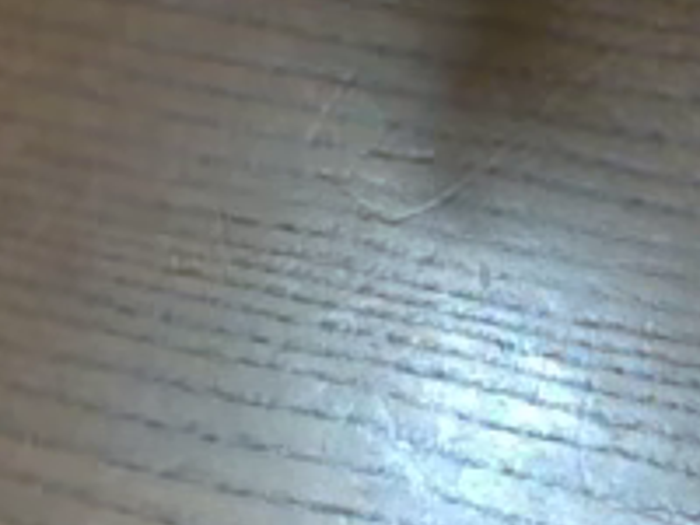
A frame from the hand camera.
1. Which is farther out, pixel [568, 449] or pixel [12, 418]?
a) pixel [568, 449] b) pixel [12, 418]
b)
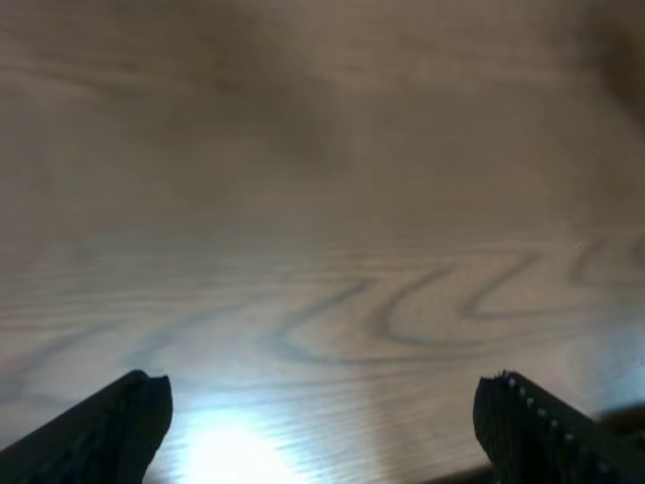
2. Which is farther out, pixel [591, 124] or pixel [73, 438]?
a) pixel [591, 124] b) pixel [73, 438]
a)
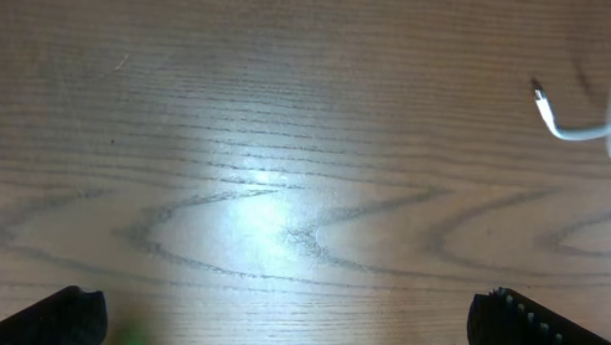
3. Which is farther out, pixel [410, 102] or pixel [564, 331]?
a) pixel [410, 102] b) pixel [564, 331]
a)
